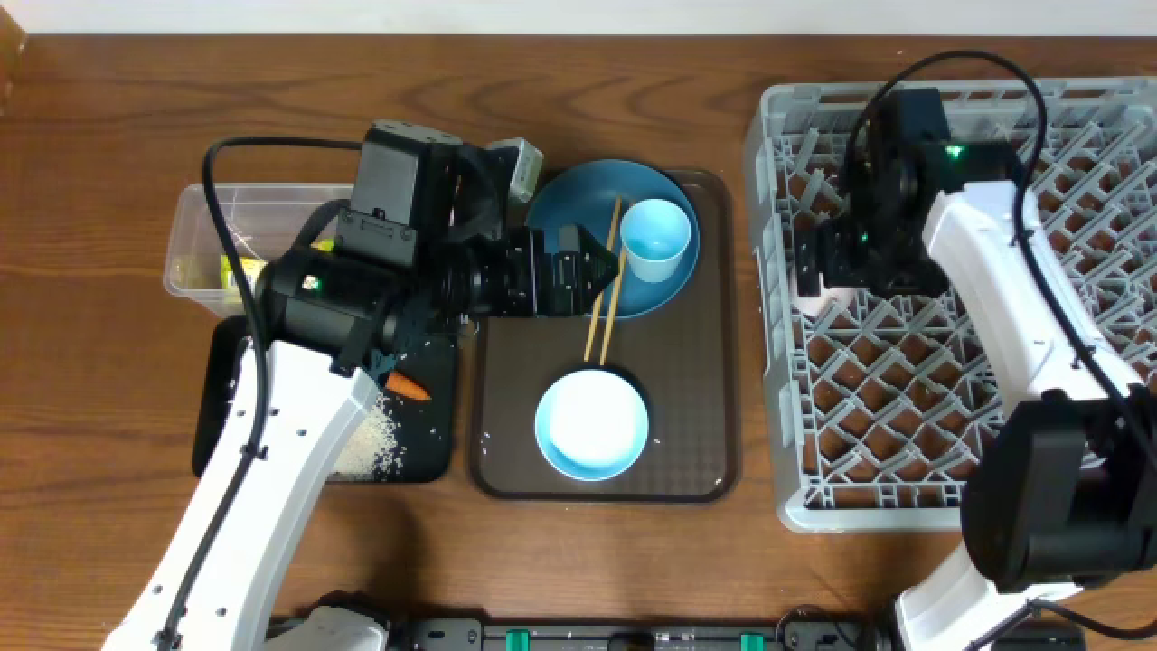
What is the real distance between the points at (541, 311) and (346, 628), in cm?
30.6
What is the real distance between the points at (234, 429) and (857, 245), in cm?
54.0
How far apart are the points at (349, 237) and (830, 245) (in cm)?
45.3
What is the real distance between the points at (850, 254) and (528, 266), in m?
0.335
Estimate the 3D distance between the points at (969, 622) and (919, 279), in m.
0.307
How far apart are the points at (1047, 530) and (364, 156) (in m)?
0.441
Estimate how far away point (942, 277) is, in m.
0.774
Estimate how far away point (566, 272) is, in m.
0.578
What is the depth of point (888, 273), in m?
0.730
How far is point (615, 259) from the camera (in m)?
0.632
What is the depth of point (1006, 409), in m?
0.499
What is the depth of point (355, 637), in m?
0.644
